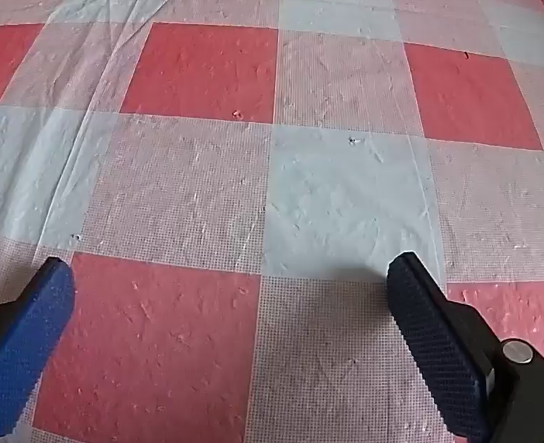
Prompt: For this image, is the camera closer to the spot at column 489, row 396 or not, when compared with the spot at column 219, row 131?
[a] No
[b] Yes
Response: b

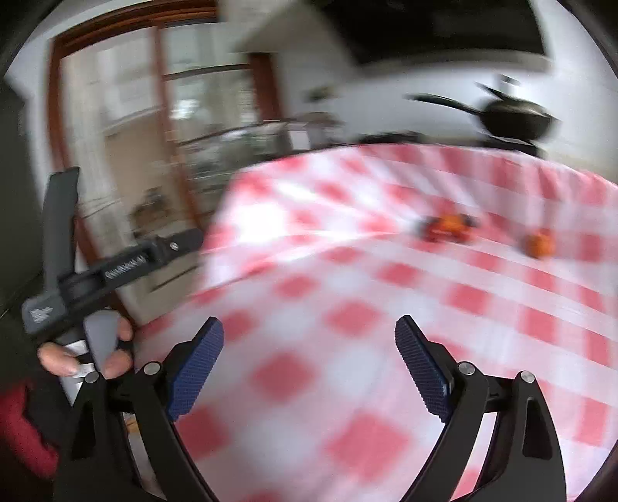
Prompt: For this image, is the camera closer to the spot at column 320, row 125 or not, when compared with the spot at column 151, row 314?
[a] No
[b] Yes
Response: b

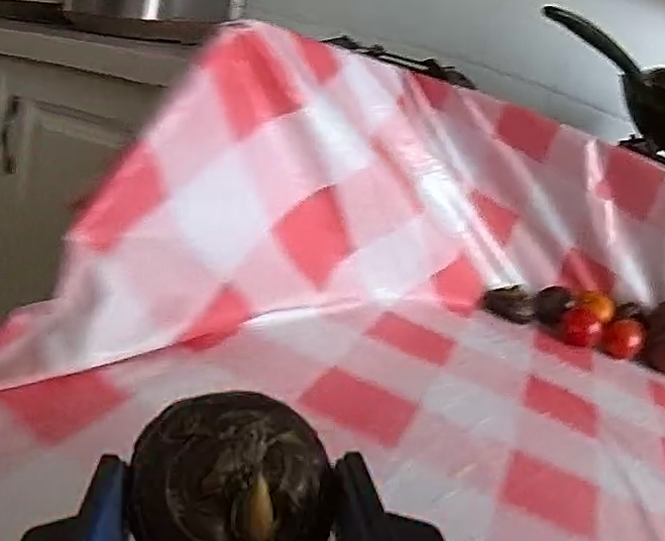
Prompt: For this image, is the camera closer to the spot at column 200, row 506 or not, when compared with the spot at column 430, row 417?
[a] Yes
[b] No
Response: a

